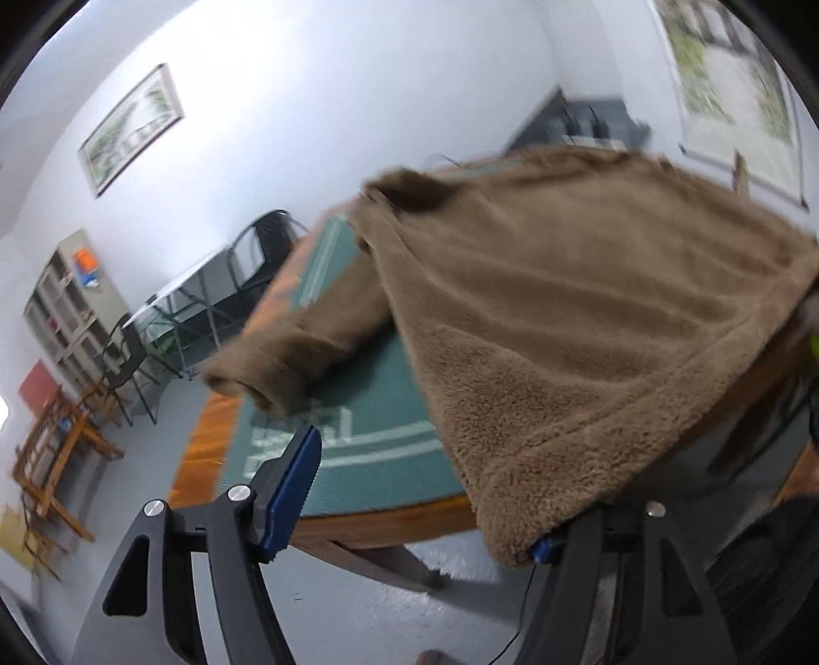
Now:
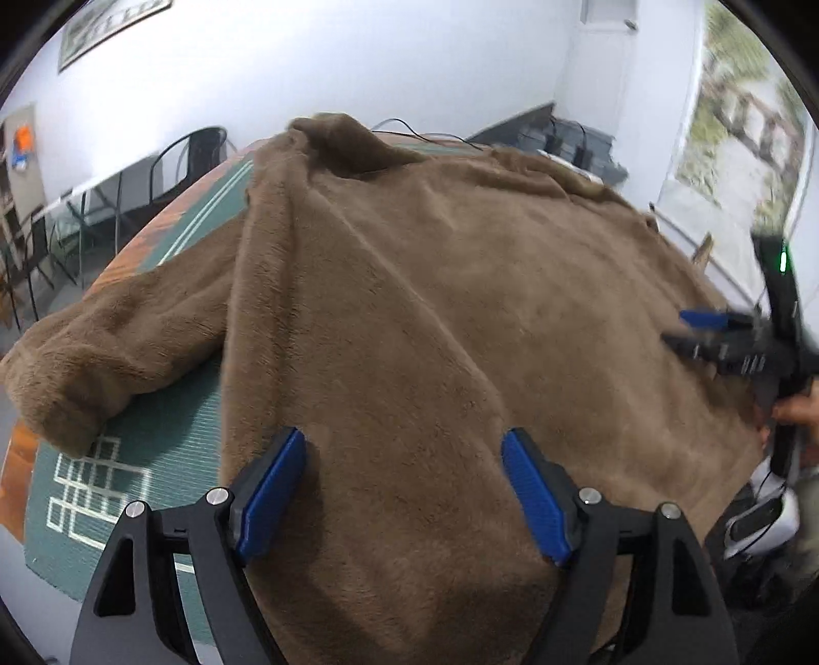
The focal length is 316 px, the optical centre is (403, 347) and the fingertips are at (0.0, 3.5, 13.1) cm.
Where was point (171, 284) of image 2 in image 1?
[324, 308]
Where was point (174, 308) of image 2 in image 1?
[340, 314]
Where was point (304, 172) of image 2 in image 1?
[393, 216]
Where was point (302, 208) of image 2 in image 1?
[409, 237]
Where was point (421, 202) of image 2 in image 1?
[484, 213]
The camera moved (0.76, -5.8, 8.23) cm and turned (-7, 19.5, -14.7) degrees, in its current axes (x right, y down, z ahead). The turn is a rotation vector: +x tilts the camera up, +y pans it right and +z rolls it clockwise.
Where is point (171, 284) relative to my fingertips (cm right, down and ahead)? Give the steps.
Same point in image 1: (324, 308)
Lens distortion: too large to triangulate
Depth by eye: about 17.4 cm
Right of the camera: about -16.3 cm
Down from the camera: about -4.4 cm
Offset = (right, down, depth) - fingertips = (-16.3, -4.4, 17.4) - (0.0, 3.5, 13.1) = (-16.3, -7.9, 4.3) cm
Would the fingertips close on that exact spot? no
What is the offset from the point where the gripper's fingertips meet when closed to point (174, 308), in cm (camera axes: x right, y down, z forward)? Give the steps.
Same point in image 1: (340, 314)
Lens distortion: too large to triangulate
Depth by eye: about 14.8 cm
Right of the camera: about -13.4 cm
Down from the camera: about -2.2 cm
Offset = (right, down, depth) - fingertips = (-13.4, -2.2, 14.8) - (0.0, 3.5, 13.1) = (-13.4, -5.7, 1.7) cm
Would the fingertips close on that exact spot? no
